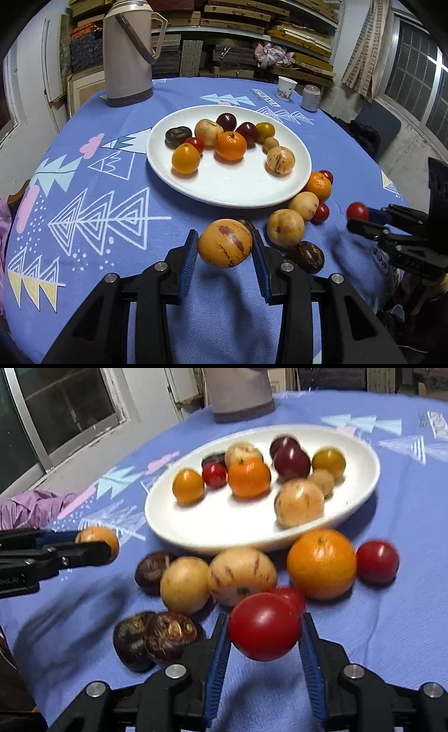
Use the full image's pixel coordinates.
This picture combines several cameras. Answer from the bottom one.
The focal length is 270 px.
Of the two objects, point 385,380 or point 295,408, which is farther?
point 385,380

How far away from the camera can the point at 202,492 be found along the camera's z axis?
30.3 centimetres

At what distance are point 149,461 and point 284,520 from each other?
40.3 centimetres

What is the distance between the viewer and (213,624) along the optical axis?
0.188 m

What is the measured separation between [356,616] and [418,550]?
0.085m

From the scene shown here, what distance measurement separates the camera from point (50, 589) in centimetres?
29.2

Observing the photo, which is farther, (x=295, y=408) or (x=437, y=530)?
(x=295, y=408)

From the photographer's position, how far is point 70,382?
1.117 m

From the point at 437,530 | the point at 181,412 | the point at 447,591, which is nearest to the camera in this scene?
the point at 447,591

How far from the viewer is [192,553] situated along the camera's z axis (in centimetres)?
25.0

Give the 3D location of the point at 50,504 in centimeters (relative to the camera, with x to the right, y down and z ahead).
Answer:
(-65.4, -16.7, 82.7)

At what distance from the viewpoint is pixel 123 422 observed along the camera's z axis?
1408 mm

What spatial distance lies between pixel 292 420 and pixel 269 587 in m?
0.435

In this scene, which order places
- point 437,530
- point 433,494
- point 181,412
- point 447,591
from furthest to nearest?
point 181,412
point 433,494
point 437,530
point 447,591

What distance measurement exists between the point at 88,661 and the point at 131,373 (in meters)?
1.596

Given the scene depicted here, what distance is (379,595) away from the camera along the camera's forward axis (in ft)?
0.523

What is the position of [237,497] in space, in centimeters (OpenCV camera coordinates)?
(1.4, -5.8, 29.2)

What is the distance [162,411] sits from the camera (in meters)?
1.491

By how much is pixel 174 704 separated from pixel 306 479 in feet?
0.834

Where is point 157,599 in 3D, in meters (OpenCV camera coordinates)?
(-0.058, 0.042, 0.224)

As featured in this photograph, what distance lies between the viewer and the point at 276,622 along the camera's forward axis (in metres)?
0.101

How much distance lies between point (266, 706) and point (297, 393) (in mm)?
752

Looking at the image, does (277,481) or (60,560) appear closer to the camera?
(60,560)
